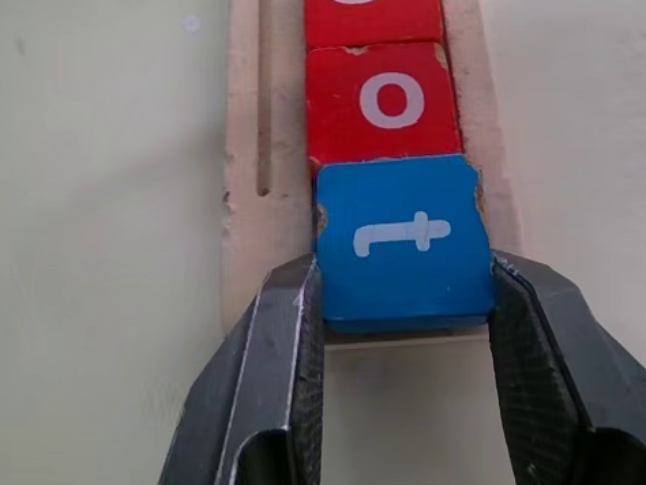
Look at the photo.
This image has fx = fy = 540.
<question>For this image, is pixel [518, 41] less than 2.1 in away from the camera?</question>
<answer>No.</answer>
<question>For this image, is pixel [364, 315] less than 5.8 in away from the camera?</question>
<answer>Yes.</answer>
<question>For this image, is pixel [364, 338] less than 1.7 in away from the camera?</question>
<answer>No.</answer>
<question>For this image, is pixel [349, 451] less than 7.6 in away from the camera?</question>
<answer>Yes.</answer>
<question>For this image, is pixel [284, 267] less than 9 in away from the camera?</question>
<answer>Yes.</answer>
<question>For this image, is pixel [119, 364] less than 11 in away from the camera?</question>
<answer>Yes.</answer>
